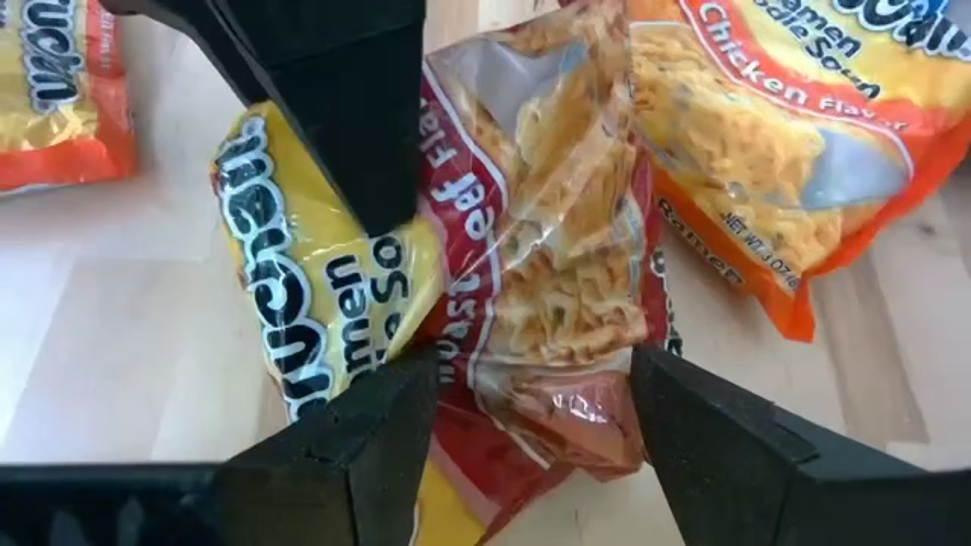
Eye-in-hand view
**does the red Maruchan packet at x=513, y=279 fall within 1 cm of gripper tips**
no

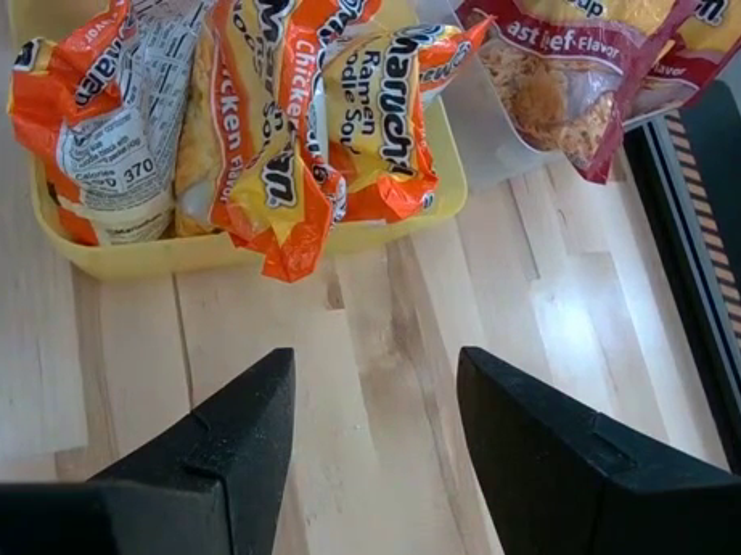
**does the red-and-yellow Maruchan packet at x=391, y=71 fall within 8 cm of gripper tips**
no

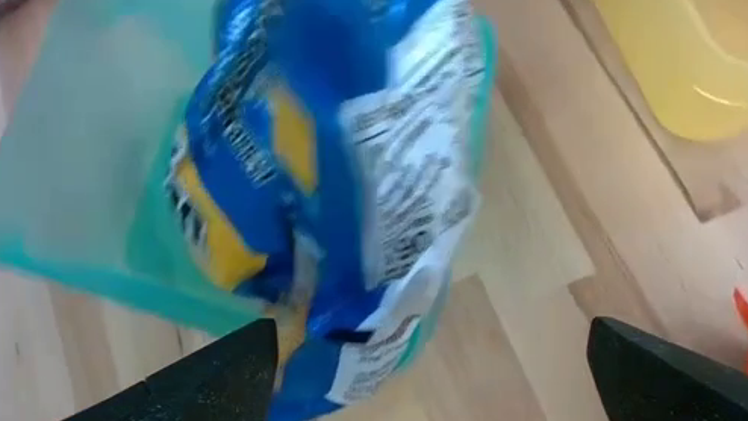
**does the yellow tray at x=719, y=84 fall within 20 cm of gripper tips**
yes

